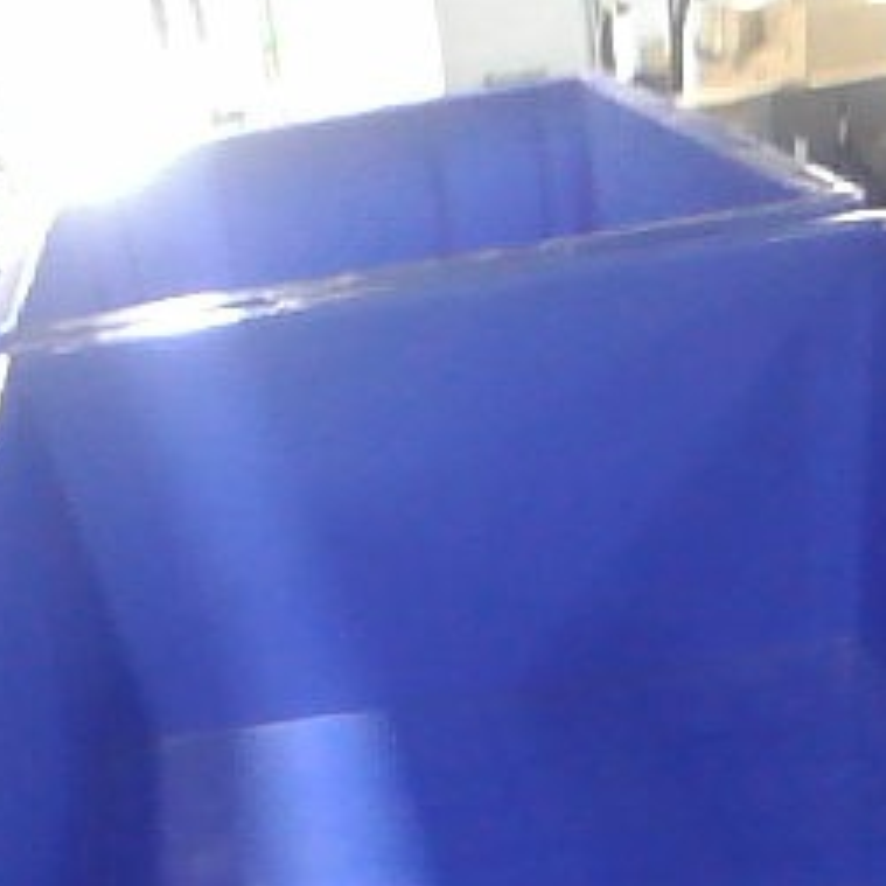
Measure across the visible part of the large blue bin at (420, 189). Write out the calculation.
Physical size ≈ 33.7 cm
Edge pixels: (23, 253), (746, 137)
Size in the image = √((746 - 23)² + (253 - 137)²) = 732 px
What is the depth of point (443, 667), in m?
0.677
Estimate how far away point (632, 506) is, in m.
0.654
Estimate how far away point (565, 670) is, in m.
0.678
